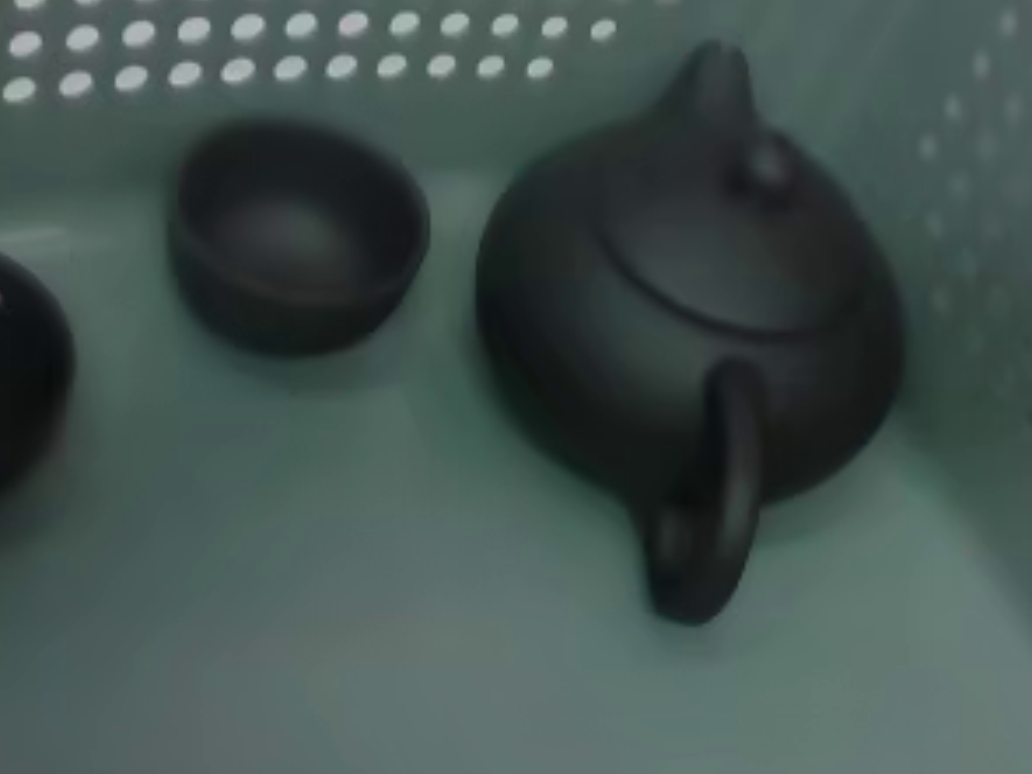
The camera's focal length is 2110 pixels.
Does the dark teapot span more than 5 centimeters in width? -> yes
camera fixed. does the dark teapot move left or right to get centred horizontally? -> left
